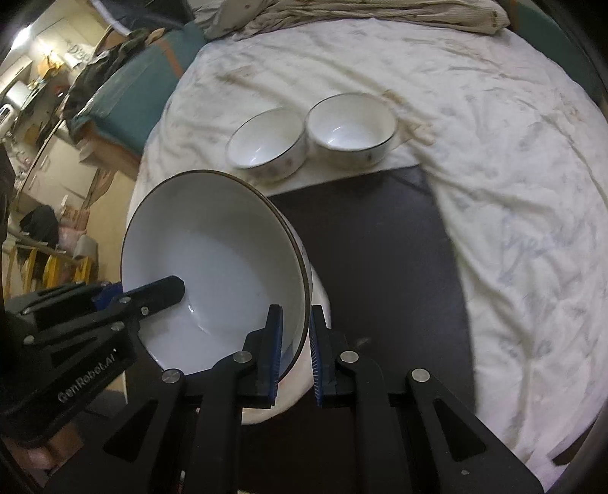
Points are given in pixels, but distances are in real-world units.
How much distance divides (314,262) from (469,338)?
0.616 ft

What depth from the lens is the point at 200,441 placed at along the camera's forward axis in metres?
0.039

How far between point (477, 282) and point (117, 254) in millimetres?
1622

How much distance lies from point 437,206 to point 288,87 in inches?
13.48

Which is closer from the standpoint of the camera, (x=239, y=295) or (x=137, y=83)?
(x=239, y=295)

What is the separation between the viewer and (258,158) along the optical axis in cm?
33.3

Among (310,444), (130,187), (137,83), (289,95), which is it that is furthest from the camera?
(130,187)

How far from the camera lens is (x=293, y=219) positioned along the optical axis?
28.0 centimetres

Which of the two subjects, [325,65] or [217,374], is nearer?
[217,374]

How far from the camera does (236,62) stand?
0.509 m

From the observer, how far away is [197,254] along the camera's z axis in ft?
0.445

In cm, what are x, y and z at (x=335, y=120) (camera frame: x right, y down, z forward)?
(5.8, -18.5, 28.6)

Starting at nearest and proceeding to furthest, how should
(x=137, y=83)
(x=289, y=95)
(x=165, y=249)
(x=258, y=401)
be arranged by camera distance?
(x=258, y=401) < (x=165, y=249) < (x=289, y=95) < (x=137, y=83)

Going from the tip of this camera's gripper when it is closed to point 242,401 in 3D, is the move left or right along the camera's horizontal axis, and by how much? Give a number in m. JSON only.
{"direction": "left", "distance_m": 0.017}

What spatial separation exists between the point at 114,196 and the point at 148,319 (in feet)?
6.457

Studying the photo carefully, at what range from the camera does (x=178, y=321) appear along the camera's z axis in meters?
0.138

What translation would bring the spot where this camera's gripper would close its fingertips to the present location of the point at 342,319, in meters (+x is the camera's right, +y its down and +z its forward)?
(0.046, 0.030, 0.095)

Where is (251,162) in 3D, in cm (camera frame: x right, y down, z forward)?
(-6.5, -13.6, 32.9)

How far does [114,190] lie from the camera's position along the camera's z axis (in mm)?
1469

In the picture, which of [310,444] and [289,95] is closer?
[310,444]

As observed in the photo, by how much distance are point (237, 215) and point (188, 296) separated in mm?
68

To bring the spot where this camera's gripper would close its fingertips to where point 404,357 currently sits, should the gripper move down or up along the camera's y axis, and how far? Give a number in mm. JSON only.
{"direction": "down", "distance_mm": 64}

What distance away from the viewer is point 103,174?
5.623 feet

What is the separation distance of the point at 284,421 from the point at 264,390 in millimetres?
196

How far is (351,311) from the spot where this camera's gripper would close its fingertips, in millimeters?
112

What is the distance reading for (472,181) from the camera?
208 mm

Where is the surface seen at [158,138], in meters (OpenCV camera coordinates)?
(-0.324, -0.273, 0.441)
